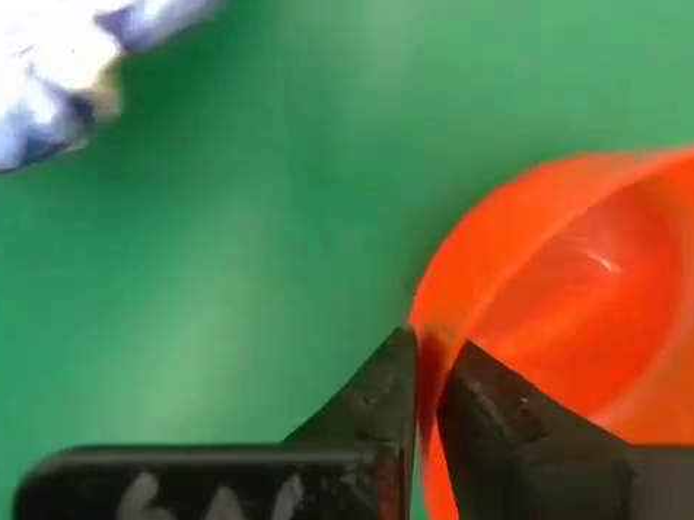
[request] Estimate the distance between the camera and the surface at 137,305. Give it in inches. Roughly is fine.
[reply] Roughly 5in
[request] What depth does the camera see the surface at 583,70 at? Give it in inches. Roughly is fine.
[reply] Roughly 5in
[request] How far is it from the surface at 465,388 over to the surface at 137,305? Give it in inches. Roughly is fine.
[reply] Roughly 3in
